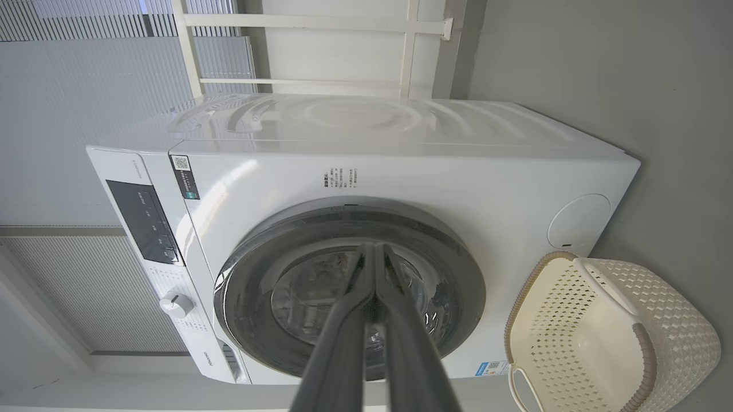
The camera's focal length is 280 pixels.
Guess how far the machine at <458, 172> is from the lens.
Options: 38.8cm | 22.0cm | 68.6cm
38.8cm
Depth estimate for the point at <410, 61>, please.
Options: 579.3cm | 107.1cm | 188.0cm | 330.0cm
107.1cm
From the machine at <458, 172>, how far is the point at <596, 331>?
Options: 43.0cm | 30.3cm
43.0cm
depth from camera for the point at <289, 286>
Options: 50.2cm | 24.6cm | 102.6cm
50.2cm
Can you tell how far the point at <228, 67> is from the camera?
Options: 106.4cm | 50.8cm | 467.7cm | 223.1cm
106.4cm
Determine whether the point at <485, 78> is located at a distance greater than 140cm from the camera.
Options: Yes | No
No
